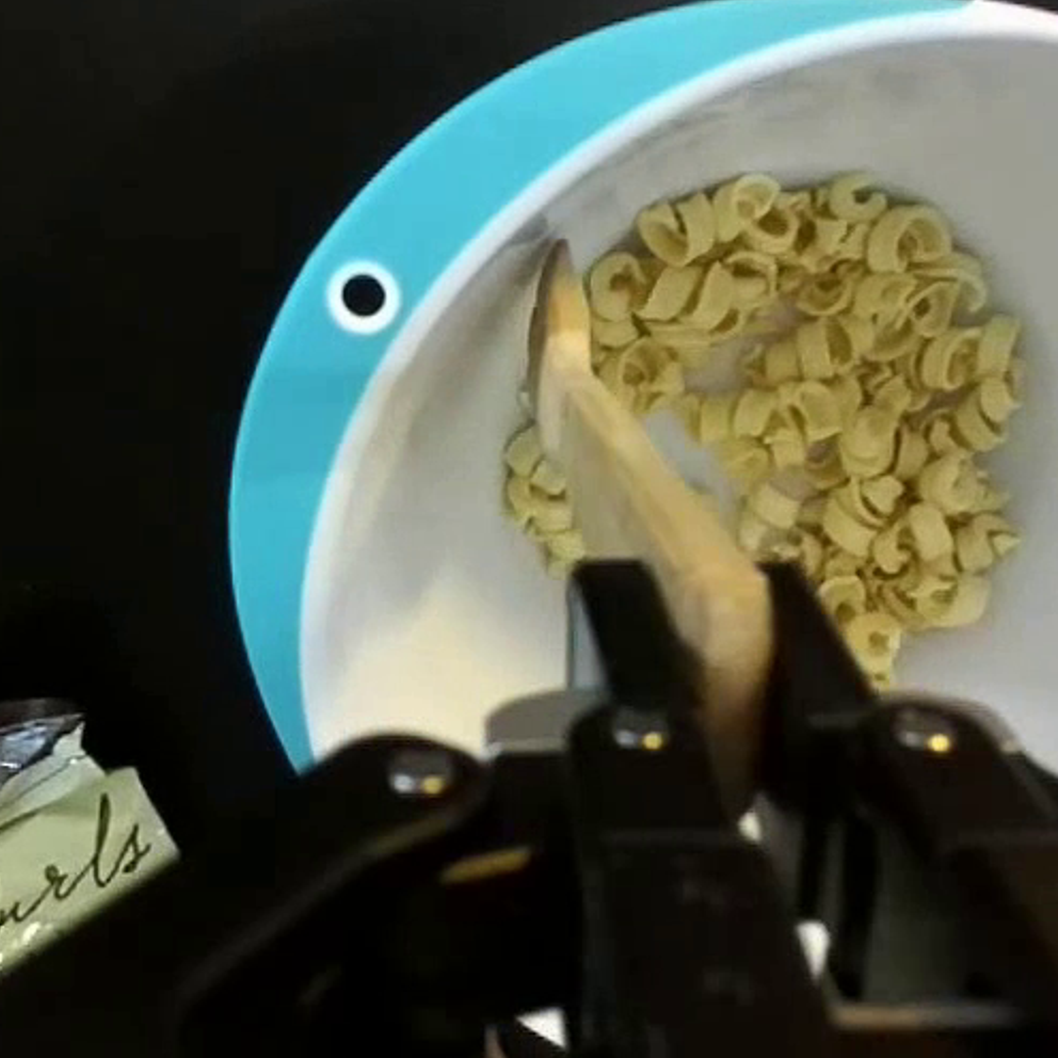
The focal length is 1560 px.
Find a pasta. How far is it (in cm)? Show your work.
Pixel: (796, 323)
Edges: (728, 485), (982, 270)
Apparent size = √((982 − 728)² + (485 − 270)²) = 333 px
Real size ≈ 10.0 cm
Distance = focal length × real size ÷ apparent size = 1560 × 10.0 ÷ 333 = 46.8 cm
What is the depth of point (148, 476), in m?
0.51
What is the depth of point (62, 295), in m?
0.48
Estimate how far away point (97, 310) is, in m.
0.49
